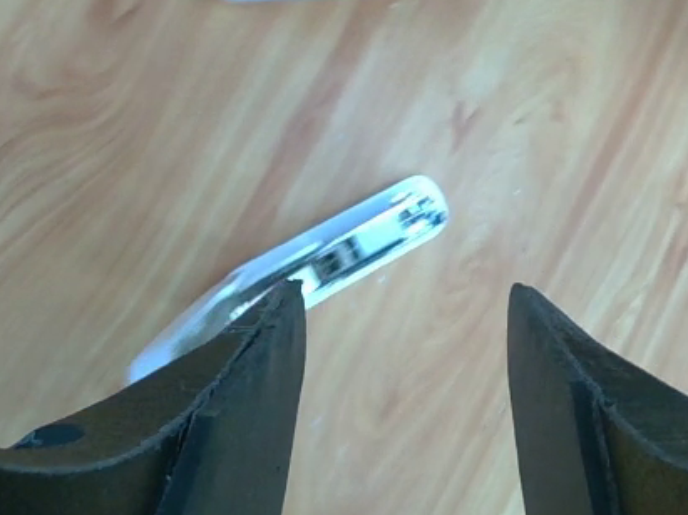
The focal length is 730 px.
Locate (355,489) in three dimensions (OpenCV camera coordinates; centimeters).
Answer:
(0.6, 10.5, 33.6)

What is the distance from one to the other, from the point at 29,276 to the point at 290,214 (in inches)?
4.24

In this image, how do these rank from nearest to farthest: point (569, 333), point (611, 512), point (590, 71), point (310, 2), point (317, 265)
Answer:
point (611, 512) < point (569, 333) < point (317, 265) < point (310, 2) < point (590, 71)

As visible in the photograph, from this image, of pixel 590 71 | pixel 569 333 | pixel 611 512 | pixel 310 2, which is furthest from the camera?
pixel 590 71

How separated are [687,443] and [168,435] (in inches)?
2.04

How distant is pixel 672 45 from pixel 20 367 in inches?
13.67

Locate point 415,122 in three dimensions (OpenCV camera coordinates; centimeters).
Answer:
(3.4, -6.3, 33.6)

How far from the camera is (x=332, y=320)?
1.084 ft

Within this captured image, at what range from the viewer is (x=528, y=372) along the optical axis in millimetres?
120

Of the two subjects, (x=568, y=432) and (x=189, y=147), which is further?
(x=189, y=147)

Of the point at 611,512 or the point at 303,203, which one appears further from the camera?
the point at 303,203

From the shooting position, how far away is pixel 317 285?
302 millimetres

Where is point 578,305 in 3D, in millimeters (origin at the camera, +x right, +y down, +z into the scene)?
(119, 24, 358)

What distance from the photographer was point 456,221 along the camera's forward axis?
0.34m

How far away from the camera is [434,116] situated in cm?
33.8

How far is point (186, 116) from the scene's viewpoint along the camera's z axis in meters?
0.31

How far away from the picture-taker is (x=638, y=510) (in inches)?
2.59

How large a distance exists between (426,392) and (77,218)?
171mm

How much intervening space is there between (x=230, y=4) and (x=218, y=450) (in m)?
0.27

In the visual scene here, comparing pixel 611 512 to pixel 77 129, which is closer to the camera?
pixel 611 512

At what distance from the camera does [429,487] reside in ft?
1.13

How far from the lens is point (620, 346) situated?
365mm

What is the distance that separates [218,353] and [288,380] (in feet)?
0.08
